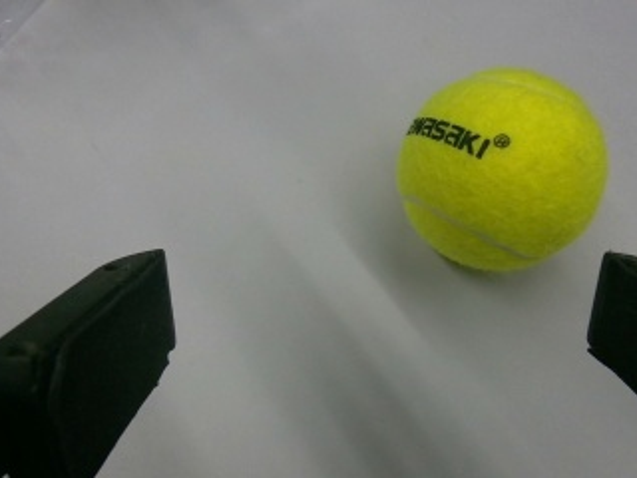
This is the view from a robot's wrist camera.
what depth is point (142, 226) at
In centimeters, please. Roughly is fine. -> The camera is 18 cm from point (142, 226).
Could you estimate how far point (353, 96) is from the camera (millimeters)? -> It's roughly 195 mm from the lens.
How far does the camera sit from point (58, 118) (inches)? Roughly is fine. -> 8 in, roughly.
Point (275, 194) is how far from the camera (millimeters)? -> Close to 181 mm.
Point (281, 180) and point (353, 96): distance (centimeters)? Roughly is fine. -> Best guess: 5 cm.
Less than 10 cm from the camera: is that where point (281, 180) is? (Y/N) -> N
